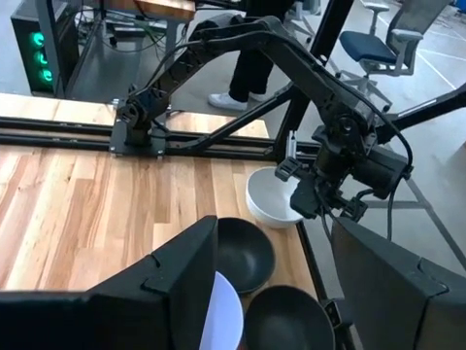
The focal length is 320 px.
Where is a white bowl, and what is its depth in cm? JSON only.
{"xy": [270, 191], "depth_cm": 73.1}
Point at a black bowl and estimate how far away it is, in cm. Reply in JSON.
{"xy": [246, 256], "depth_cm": 62.0}
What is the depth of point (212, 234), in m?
0.094
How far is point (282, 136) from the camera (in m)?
0.831
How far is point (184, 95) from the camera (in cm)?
245.4
